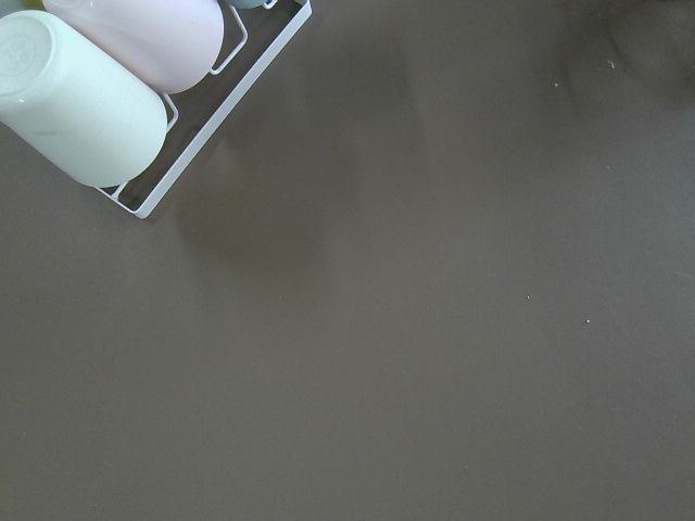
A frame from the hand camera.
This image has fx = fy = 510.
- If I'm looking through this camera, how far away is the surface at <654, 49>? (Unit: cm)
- 39.2 centimeters
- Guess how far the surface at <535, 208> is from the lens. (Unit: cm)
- 37.0 centimeters
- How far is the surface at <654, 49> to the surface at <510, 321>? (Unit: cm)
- 24.6 centimeters
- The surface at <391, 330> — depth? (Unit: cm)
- 35.9 centimeters
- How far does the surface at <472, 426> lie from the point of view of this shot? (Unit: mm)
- 338 millimeters
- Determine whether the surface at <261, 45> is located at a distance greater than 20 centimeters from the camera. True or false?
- true
